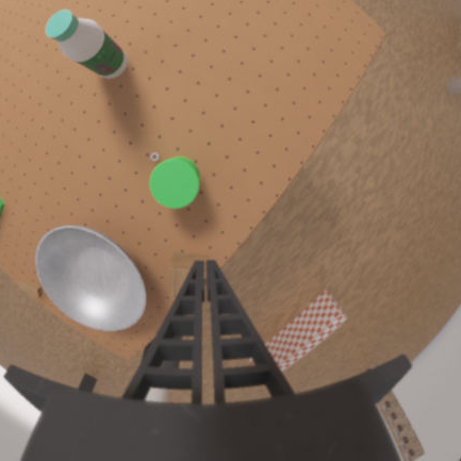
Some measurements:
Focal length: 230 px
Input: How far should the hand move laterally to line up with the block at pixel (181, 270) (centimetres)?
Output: From here, 2.7 centimetres left.
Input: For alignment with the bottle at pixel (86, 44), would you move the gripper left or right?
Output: Going by the photo, left.
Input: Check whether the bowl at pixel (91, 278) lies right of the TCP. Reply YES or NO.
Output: NO
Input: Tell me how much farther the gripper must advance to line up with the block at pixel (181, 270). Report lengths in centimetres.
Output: Around 14.4 centimetres forward.
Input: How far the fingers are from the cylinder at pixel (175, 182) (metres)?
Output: Distance is 0.144 metres.
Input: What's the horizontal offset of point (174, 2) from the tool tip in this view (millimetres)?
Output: Should be 40 millimetres left.
